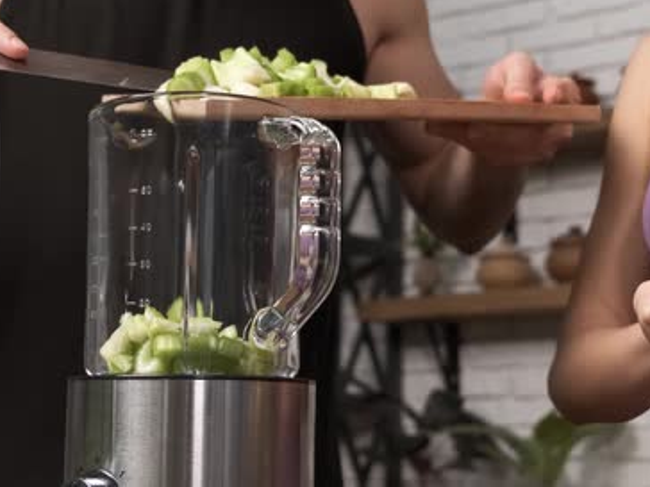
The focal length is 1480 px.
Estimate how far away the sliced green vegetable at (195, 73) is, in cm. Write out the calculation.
Edges: (167, 82), (217, 82)
Real size ≈ 4.3 cm
Size in pixels = 217 - 167 = 50 px
Distance = focal length * real size / size in pixels = 1480 * 4.3 / 50 = 127.3 cm
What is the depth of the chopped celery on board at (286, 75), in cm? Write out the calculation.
Edges: (161, 83), (415, 95)
Real size ≈ 22.1 cm
Size in pixels = sqrt((415 - 161)^2 + (95 - 83)^2) = 254 px
Distance = focal length * real size / size in pixels = 1480 * 22.1 / 254 = 128.8 cm
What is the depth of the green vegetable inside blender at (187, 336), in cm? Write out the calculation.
Edges: (99, 352), (274, 353)
Real size ≈ 11.9 cm
Size in pixels = sqrt((274 - 99)^2 + (353 - 352)^2) = 175 px
Distance = focal length * real size / size in pixels = 1480 * 11.9 / 175 = 100.6 cm
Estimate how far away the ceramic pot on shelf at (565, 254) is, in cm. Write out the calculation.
Edges: (571, 226), (559, 283)
Real size ≈ 15.1 cm
Size in pixels = sqrt((571 - 559)^2 + (283 - 226)^2) = 58 px
Distance = focal length * real size / size in pixels = 1480 * 15.1 / 58 = 385.3 cm
